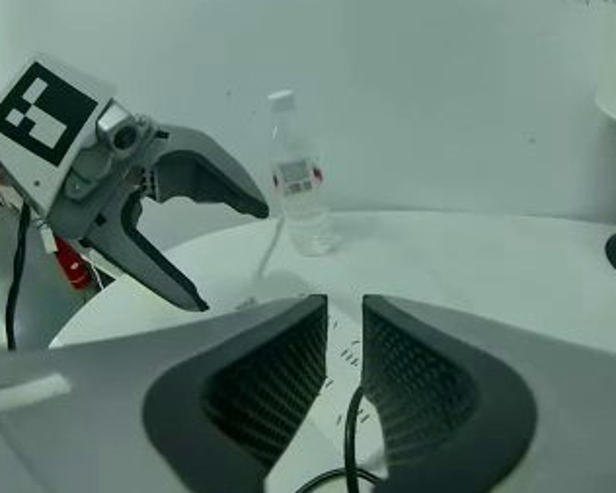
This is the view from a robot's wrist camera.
camera to point (114, 188) distance pls
A: 27 cm
B: 40 cm
C: 18 cm
D: 59 cm
C
camera to point (472, 287) distance pls
A: 16 cm
B: 63 cm
C: 125 cm
D: 32 cm
D
camera to point (260, 186) distance pls
A: 36 cm
B: 58 cm
B
camera to point (539, 297) distance pls
A: 47 cm
B: 28 cm
B
camera to point (544, 12) distance pls
A: 20 cm
B: 9 cm
C: 4 cm
D: 44 cm
A
camera to point (464, 53) distance pls
A: 28 cm
B: 56 cm
A
Please tell me the depth of point (221, 22) as seen from the camera.
A: 20 cm
B: 39 cm
C: 10 cm
B
